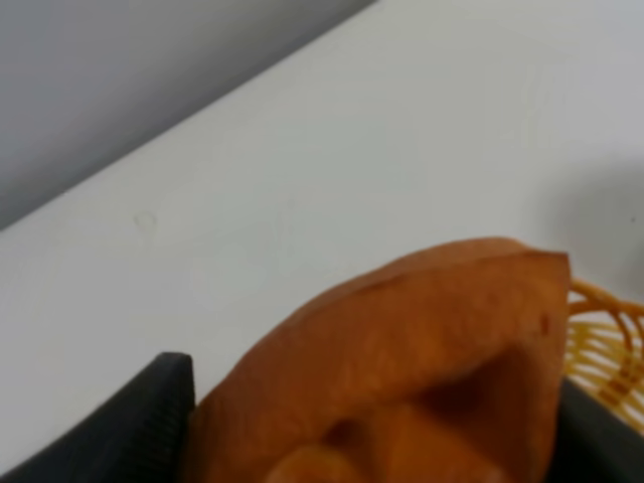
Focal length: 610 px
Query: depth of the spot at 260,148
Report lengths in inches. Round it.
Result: 12 in
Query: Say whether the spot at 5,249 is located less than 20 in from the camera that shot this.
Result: Yes
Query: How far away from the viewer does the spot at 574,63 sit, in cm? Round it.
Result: 32 cm
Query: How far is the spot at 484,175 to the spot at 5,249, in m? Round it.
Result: 0.23 m
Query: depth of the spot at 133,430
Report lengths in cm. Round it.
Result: 8 cm
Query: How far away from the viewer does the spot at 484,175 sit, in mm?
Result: 286 mm
